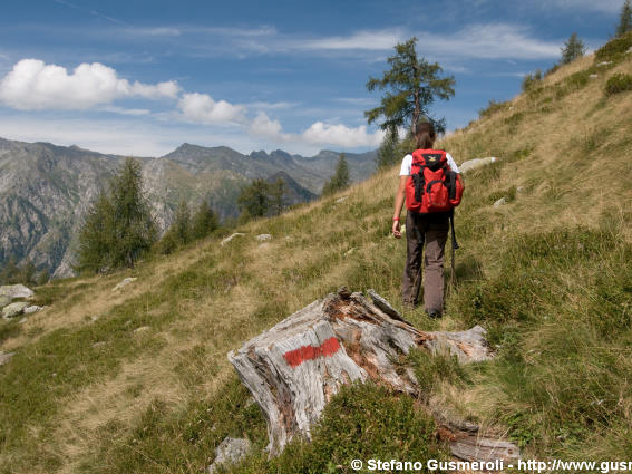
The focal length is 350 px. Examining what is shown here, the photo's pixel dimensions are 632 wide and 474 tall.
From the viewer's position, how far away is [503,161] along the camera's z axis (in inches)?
461

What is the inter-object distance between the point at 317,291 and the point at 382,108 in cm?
2365

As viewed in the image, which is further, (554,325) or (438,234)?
(438,234)

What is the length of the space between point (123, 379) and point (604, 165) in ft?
37.8

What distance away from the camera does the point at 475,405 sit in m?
3.08

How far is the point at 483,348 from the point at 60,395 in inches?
397

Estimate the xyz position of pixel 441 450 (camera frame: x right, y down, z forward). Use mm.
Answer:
(997, 1689, 2752)

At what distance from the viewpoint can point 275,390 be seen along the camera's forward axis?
13.2 ft

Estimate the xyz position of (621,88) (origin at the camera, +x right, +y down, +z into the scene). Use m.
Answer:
(9.64, -4.68, 11.02)

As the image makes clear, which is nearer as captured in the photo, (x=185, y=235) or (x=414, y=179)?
(x=414, y=179)

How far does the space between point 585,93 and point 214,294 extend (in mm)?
15811

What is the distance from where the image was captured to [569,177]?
314 inches

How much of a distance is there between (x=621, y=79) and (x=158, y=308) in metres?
17.3

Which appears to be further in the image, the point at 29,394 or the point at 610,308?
the point at 29,394

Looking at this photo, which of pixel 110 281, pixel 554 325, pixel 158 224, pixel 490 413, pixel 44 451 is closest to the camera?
pixel 490 413

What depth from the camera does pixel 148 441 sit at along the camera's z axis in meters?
5.05

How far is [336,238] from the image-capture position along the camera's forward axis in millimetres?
11563

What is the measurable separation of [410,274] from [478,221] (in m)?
3.44

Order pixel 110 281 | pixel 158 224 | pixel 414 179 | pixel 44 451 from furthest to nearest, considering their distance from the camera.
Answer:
pixel 158 224
pixel 110 281
pixel 44 451
pixel 414 179

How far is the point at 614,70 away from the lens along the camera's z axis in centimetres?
1408

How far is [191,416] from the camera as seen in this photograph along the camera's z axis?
5.13 metres

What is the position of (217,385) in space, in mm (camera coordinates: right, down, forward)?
(-1604, 2420, 5618)

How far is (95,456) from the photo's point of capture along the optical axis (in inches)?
211
